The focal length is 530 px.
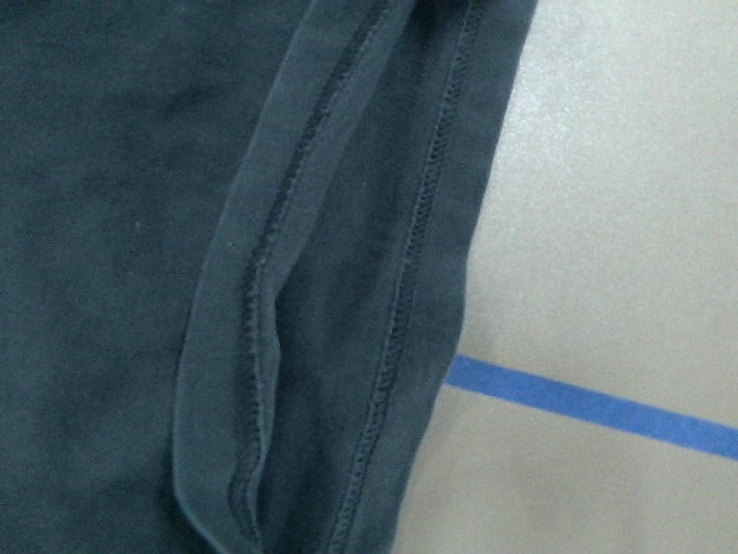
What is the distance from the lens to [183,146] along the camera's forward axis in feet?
0.501

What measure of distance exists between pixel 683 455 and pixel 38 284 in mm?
197

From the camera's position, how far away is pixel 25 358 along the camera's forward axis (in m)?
0.139

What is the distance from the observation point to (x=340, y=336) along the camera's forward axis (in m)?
0.149

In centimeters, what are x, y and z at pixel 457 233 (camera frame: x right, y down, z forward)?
(2.7, -1.3, 16.5)

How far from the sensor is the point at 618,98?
179 mm

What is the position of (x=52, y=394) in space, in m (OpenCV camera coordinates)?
(-0.083, 0.031, 0.139)

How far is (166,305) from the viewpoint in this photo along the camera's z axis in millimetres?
147

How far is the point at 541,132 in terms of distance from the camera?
17.6 cm

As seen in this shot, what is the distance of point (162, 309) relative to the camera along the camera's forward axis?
14.6 cm

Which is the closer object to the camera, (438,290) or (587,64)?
(438,290)

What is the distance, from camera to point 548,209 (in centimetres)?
17.3

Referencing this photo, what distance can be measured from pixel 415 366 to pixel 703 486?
103 millimetres

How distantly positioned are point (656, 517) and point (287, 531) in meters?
0.114

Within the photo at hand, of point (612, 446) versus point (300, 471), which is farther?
point (612, 446)

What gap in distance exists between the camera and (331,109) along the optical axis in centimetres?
15.7

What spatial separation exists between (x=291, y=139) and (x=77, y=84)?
62mm

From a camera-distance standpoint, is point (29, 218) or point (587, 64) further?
point (587, 64)

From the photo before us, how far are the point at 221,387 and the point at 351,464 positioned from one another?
1.62 inches

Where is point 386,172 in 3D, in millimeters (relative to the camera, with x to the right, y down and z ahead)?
(5, -31, 162)

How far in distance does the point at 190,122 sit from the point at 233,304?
5.4 cm
